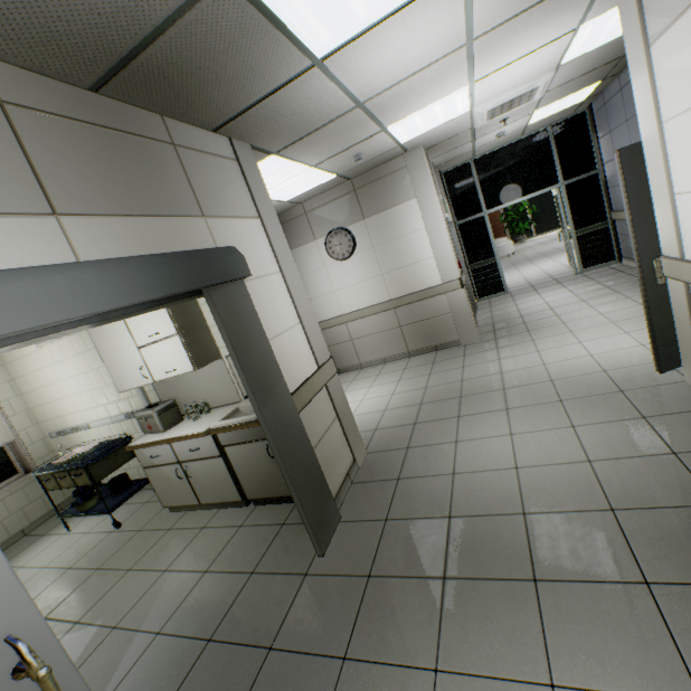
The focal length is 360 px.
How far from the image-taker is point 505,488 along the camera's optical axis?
8.88ft

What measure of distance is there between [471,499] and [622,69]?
6.88m

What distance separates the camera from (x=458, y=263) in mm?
6609

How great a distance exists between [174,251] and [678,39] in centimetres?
327

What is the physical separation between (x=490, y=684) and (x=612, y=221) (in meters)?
8.86

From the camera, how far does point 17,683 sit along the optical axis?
112 centimetres

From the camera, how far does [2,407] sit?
515 centimetres

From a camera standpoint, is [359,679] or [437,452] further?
[437,452]

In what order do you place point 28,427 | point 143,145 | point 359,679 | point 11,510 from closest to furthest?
1. point 359,679
2. point 143,145
3. point 11,510
4. point 28,427

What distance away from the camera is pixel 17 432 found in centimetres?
523

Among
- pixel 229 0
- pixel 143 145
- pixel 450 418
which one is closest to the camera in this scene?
pixel 229 0

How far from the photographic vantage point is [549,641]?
169 centimetres

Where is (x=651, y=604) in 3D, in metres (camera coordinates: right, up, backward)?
(1.43, -1.21, -1.69)

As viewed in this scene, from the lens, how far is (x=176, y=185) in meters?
2.36

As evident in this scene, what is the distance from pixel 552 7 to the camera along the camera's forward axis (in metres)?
2.85

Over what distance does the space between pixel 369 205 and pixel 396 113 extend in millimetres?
2230

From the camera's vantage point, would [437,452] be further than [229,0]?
Yes

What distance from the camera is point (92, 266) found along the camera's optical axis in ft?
5.34

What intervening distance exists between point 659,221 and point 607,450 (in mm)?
1850

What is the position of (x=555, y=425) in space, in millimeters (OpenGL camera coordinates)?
(1877, -716, -3219)

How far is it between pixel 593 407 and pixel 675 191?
5.94 feet

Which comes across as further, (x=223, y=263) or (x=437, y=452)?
(x=437, y=452)

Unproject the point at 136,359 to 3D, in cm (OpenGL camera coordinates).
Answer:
(-219, -15, -375)
